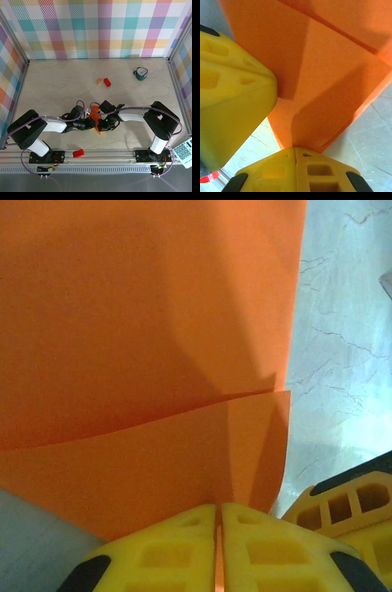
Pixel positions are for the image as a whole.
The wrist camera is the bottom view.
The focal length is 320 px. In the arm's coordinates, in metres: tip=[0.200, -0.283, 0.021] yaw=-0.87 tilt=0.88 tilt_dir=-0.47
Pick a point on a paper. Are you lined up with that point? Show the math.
Paper: pixel (122, 348)
Going straight down, the gripper lands at: (205, 514)
Offset right in the image ≈ -0.026 m
Offset up in the image ≈ 0.050 m
Image right, in the arm's axes = (cos(yaw), sin(yaw)) = (cos(-0.87), sin(-0.87)) = (0.645, -0.764)
Image up, in the arm's axes = (-sin(yaw), cos(yaw)) = (0.764, 0.645)
Move = offset right * image right + offset up * image up = -0.026 * (0.645, -0.764) + 0.050 * (0.764, 0.645) = (0.021, 0.052) m
Target = tip + move = (0.200, -0.283) + (0.021, 0.052) = (0.221, -0.231) m
Distance to move = sqrt(0.021^2 + 0.052^2) = 0.056 m
Lined up (within 0.02 m)? 0.056 >= 0.02, so no
